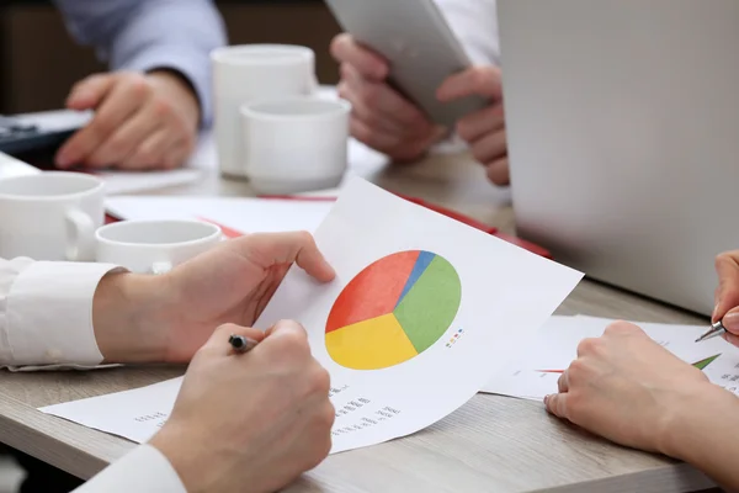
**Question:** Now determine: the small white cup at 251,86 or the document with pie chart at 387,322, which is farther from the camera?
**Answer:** Looks like the small white cup.

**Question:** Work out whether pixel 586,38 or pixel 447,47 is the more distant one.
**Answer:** Pixel 447,47 is further away.

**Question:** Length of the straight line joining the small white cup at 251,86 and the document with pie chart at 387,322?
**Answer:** Estimated: 19 inches.

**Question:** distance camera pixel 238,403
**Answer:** Around 35 inches.

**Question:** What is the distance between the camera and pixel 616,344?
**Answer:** Depth: 38 inches.

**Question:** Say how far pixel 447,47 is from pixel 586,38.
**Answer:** Looks like 11 inches.

